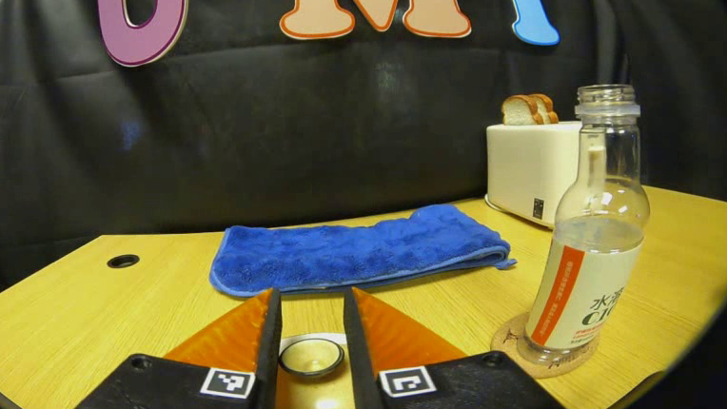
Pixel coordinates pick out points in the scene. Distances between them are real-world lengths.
The vector from the point at [422, 268] to the point at [320, 87] has a length of 32.5 centimeters.
Between the point at [446, 138] and the point at [392, 51], the one that lies farther from the camera is the point at [446, 138].
The camera is separated from the point at [440, 88] by 46.7 centimeters.
The camera is separated from the point at [124, 28] by 29.3 centimeters.
